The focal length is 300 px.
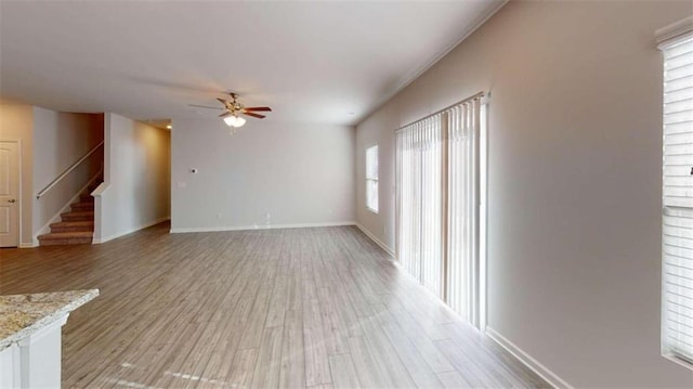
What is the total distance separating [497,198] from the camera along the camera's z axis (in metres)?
2.46

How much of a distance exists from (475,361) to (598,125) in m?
1.78

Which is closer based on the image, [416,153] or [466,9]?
[466,9]

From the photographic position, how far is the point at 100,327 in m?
2.71

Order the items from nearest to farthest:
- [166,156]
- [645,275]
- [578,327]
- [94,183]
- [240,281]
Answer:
[645,275], [578,327], [240,281], [94,183], [166,156]

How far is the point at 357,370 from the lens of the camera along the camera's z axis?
2.12m

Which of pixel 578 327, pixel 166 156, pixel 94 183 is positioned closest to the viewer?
pixel 578 327

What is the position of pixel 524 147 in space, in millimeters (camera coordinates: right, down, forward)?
(1312, -343, 2180)

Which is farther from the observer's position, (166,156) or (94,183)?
(166,156)

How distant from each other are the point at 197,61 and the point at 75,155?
226 inches

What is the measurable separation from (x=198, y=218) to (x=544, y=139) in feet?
24.9

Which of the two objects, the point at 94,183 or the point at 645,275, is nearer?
the point at 645,275

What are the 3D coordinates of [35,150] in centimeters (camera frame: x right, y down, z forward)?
(-629, -90, 598)

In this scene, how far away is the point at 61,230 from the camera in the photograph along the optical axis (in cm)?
639

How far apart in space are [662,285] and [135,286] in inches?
189

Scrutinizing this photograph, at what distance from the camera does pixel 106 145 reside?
6.50m

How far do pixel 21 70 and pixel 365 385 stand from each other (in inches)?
225

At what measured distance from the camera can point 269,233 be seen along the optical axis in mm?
7289

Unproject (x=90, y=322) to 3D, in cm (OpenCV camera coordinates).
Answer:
(-243, 121, 281)

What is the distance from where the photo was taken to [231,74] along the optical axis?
13.3 feet

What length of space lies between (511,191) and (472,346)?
1292 mm

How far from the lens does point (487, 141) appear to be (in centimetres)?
256

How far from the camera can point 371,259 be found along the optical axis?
498 centimetres
